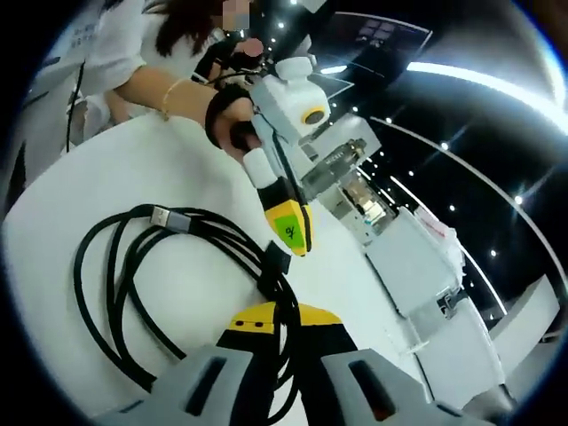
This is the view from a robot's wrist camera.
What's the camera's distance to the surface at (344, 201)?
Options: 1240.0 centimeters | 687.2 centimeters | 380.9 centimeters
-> 380.9 centimeters
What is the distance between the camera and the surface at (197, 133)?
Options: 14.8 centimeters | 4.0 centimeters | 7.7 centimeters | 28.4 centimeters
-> 28.4 centimeters
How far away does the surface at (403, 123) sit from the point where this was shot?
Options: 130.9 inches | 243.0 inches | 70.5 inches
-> 130.9 inches
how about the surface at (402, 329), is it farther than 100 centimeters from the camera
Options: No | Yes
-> No
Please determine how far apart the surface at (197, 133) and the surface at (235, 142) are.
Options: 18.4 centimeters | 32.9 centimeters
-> 18.4 centimeters
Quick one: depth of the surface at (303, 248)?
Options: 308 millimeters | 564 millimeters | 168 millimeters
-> 168 millimeters
